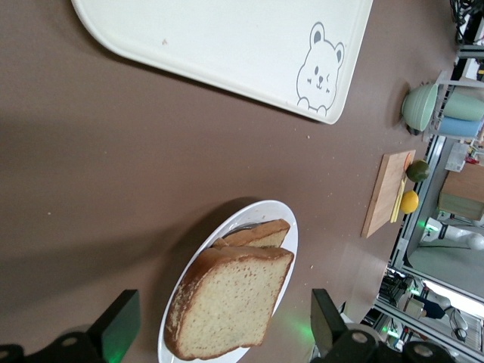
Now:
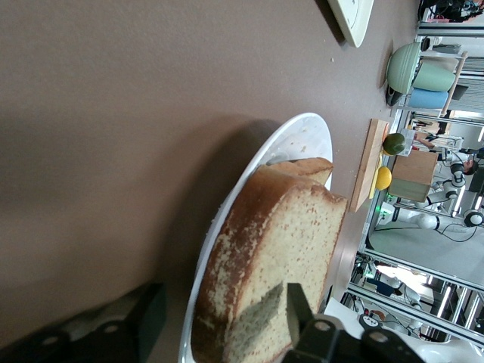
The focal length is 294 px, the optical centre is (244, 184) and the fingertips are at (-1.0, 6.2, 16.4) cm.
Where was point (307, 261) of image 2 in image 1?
[247, 297]
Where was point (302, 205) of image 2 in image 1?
[232, 269]
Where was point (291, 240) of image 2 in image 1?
[225, 287]
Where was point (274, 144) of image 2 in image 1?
[225, 224]
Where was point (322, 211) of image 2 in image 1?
[257, 267]
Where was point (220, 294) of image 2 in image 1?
[175, 315]
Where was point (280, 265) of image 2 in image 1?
[217, 301]
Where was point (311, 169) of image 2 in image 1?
[264, 233]
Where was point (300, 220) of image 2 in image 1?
[232, 276]
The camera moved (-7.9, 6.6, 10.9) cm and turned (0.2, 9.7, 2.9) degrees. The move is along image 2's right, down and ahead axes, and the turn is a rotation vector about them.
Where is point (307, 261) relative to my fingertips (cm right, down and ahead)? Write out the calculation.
In image 1: (247, 297)
Lens distortion: small
With the camera's turn undone = (247, 297) rotated by (-0.2, -9.7, -2.9) degrees = (203, 300)
Shift in x = 203 - 307 = -104 px
Pixels from centre = 203 - 244 = -41 px
Depth = (focal length × move right - pixels from centre × move ahead) / shift = (294 × (-7.9) - (-41) × 10.9) / (-104) = (-2322.6 - (-446.9)) / (-104) = -1875.7 / (-104) = 18.0 cm
Right of the camera = (x - centre x) × depth / focal length = (307 - 244) × 18.0 / 294 = 3.9 cm
Down from the camera = (y - centre y) × depth / focal length = (261 - 184) × 18.0 / 294 = 4.7 cm
Offset = (right, down, depth) - fingertips = (3.9, 4.7, 18.0) - (-1.0, 6.2, 16.4) = (4.9, -1.5, 1.6) cm
If I closed now, would that point be between the fingertips? no
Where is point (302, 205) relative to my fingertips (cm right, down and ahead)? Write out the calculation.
In image 1: (232, 269)
Lens distortion: small
With the camera's turn undone = (232, 269) rotated by (-0.2, -9.7, -2.9) degrees = (186, 274)
Shift in x = 186 - 302 = -116 px
Pixels from centre = 186 - 244 = -58 px
Depth = (focal length × move right - pixels from centre × move ahead) / shift = (294 × (-7.9) - (-58) × 10.9) / (-116) = (-2322.6 - (-632.2)) / (-116) = -1690.4 / (-116) = 14.6 cm
Right of the camera = (x - centre x) × depth / focal length = (302 - 244) × 14.6 / 294 = 2.9 cm
Down from the camera = (y - centre y) × depth / focal length = (205 - 184) × 14.6 / 294 = 1.0 cm
Offset = (right, down, depth) - fingertips = (2.9, 1.0, 14.6) - (-1.0, 6.2, 16.4) = (3.9, -5.2, -1.8) cm
If I closed now, would that point be between the fingertips? no
